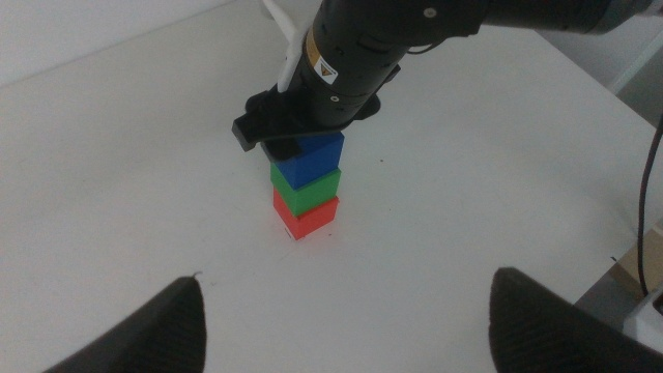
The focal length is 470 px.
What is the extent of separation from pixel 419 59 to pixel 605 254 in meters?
0.345

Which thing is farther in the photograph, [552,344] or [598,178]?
[598,178]

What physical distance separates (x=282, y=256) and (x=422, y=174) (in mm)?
197

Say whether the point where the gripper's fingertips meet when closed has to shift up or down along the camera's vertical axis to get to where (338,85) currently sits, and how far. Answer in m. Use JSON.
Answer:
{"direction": "up", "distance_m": 0.091}

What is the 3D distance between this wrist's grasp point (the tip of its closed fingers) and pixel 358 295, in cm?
37.6

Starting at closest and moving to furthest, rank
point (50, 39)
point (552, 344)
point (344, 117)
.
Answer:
point (552, 344) < point (344, 117) < point (50, 39)

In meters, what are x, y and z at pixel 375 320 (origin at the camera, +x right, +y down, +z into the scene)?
(0.039, 0.133, 0.474)

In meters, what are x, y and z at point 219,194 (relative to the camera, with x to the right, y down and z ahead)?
(-0.133, 0.006, 0.532)

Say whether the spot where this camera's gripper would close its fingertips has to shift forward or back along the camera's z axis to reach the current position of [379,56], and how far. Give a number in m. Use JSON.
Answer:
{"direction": "forward", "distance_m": 0.130}

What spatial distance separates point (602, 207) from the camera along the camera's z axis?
564mm

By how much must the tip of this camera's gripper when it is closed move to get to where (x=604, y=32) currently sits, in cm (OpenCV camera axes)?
(11.2, -9.6, 8.5)

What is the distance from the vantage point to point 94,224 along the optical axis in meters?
0.502

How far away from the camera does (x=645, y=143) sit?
0.620 metres

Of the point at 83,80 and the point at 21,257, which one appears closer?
the point at 21,257

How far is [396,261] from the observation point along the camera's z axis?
0.508m

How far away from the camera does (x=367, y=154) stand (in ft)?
1.890

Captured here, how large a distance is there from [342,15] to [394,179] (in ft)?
1.120

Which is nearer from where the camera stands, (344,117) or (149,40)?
(344,117)

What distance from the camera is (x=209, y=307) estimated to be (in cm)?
46.7

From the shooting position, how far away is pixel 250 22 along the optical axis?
67.8cm

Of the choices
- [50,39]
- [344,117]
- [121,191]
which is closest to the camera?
[344,117]

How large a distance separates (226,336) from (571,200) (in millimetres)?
424

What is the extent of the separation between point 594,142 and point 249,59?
470 millimetres

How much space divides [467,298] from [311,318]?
0.542 feet

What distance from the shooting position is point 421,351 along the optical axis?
18.19 inches

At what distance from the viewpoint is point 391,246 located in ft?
1.697

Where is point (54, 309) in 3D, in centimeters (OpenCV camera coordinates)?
(-27.2, 11.6, 45.4)
